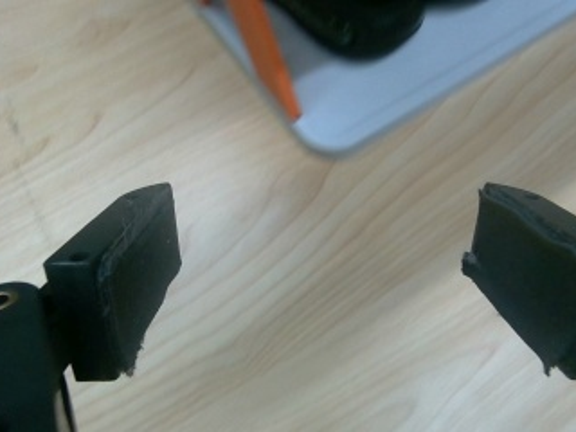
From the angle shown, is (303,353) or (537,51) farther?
(537,51)

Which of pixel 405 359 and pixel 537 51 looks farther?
pixel 537 51

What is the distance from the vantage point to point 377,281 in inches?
7.83

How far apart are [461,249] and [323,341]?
0.287 ft

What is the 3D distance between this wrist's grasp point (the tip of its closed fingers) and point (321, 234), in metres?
0.10

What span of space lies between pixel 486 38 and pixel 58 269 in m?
0.28

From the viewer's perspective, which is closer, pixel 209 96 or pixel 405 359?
pixel 405 359

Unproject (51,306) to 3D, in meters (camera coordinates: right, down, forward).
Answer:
(-0.044, 0.017, 0.073)

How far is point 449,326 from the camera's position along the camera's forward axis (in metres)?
0.19

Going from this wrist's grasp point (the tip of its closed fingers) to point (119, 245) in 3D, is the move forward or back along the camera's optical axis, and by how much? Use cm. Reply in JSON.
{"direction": "back", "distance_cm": 3.1}

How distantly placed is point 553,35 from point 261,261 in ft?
0.80

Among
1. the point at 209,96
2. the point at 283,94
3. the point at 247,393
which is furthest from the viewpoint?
the point at 209,96

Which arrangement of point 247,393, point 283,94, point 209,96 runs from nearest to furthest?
point 247,393, point 283,94, point 209,96

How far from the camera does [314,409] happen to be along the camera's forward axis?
0.586 ft

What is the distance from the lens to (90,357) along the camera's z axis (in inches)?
2.96

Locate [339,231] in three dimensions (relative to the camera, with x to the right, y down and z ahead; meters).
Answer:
(0.028, 0.008, 0.209)

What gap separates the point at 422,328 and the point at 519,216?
0.393ft

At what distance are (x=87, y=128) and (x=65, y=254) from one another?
194 millimetres

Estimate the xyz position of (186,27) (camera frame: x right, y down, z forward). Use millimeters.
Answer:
(-68, -127, 265)

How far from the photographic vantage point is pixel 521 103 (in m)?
0.24

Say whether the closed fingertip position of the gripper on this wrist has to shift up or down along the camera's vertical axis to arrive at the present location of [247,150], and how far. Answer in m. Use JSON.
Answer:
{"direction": "up", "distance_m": 0.034}

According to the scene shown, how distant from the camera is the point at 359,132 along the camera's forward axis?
0.22 m

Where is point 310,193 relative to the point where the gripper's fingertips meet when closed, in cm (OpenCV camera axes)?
(0.5, -0.8, 11.0)

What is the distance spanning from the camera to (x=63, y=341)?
73 millimetres

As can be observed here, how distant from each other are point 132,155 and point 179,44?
0.09 m

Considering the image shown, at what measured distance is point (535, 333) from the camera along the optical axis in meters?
0.08

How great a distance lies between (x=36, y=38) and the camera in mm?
265
